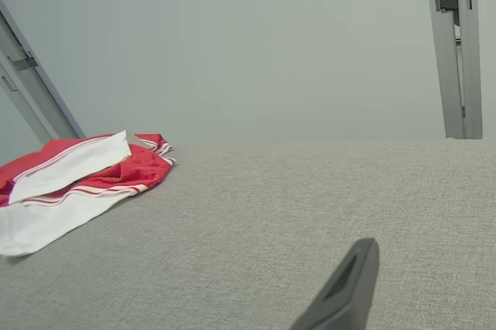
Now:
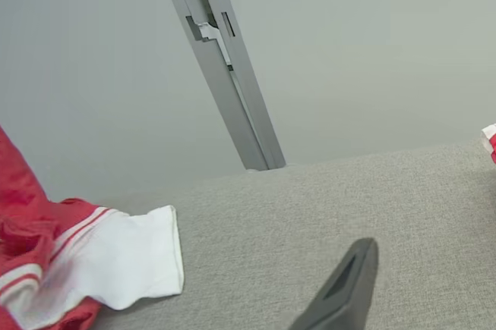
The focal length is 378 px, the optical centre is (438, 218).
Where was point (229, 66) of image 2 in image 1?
[458, 40]
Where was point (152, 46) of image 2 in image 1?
[397, 15]
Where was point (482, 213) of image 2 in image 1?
out of view
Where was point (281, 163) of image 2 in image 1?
[479, 136]
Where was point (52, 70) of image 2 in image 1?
[313, 30]
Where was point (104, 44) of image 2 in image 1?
[359, 10]
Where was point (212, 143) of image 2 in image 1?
[424, 109]
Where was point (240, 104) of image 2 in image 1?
[457, 76]
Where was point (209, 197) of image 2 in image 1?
[457, 156]
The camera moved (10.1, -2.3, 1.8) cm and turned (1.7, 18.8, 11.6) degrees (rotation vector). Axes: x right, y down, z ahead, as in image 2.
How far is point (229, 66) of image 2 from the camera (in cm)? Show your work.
In image 1: (458, 40)
Lens distortion: small
Without the rotation = (458, 40) rotated by (-1.7, -18.8, -11.6) degrees = (295, 57)
Disparity in x = 295 − 229 = 66 px
Pixels from centre = 295 − 438 = -143 px
Depth = (focal length × move right − pixels from centre × move ahead) ÷ disparity = (378 × 10.1 − (-143) × 1.8) ÷ 66 = (3817.8 − (-257.4)) ÷ 66 = 4075.2 ÷ 66 = 61.7 cm
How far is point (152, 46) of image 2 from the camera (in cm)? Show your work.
In image 1: (397, 15)
Lens distortion: too large to triangulate
Depth ≈ 56.6 cm
